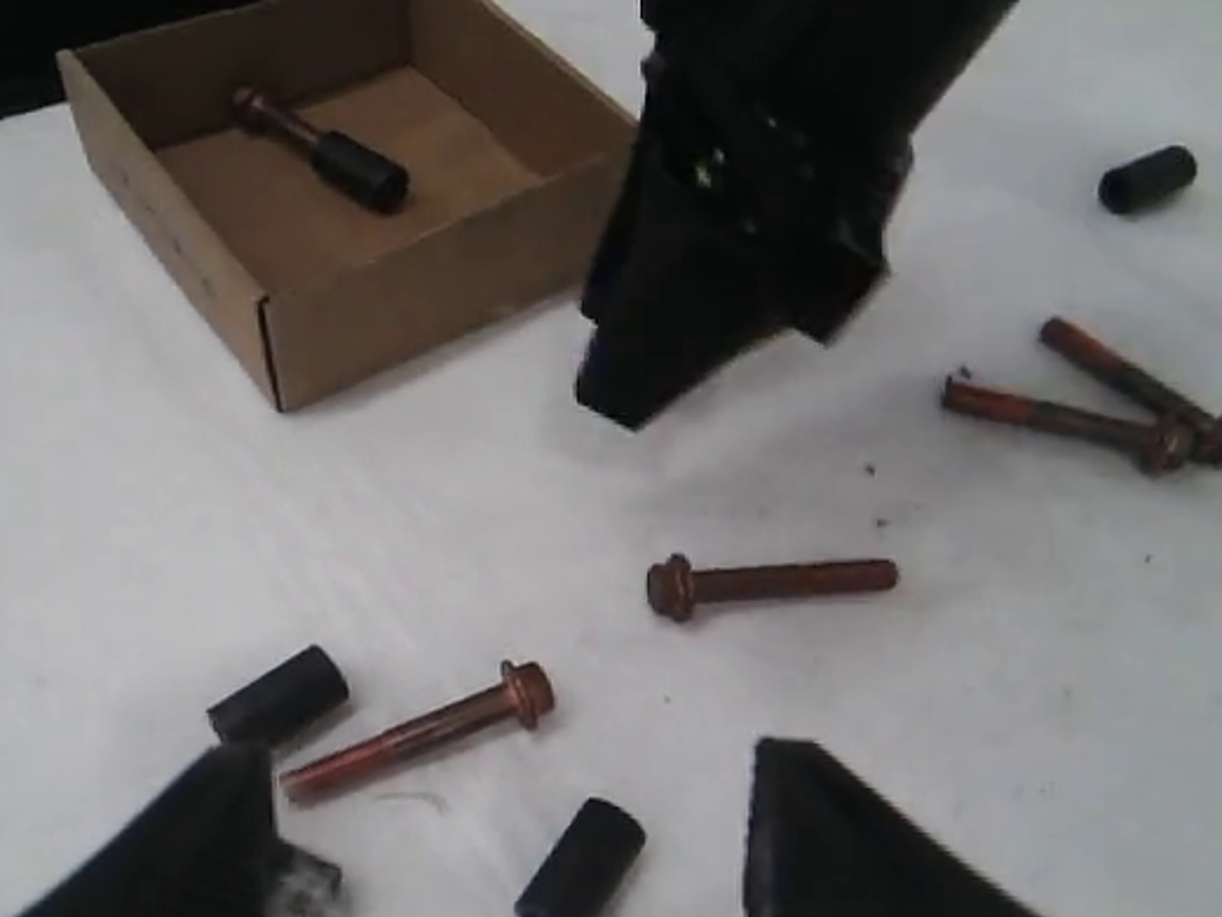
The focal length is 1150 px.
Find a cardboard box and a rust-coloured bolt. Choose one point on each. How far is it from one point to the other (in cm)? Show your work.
Cardboard box: pixel (324, 291), depth ≈ 34.1 cm
Rust-coloured bolt: pixel (524, 697), depth ≈ 29.6 cm
Offset across the image ≈ 12.6 cm
Depth offset = 34.1 - 29.6 = 4.5 cm
Straight-line distance = sqrt(offset across the image^2 + depth offset^2) = sqrt(12.6^2 + 4.5^2) = 13.4 cm
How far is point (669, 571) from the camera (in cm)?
32.1
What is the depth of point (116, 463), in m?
0.357
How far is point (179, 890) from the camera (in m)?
0.087
